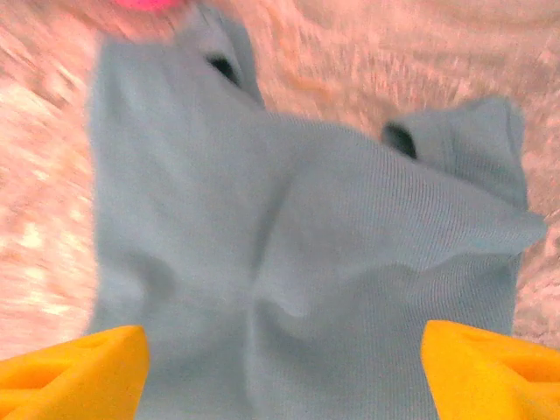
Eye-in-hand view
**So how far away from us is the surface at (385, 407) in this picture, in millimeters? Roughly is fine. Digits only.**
142

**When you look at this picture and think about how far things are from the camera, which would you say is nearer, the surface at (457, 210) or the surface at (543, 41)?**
surface at (457, 210)

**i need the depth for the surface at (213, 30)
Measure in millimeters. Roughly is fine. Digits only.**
173

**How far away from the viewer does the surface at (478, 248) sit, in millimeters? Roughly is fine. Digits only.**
159

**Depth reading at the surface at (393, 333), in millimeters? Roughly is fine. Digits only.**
150

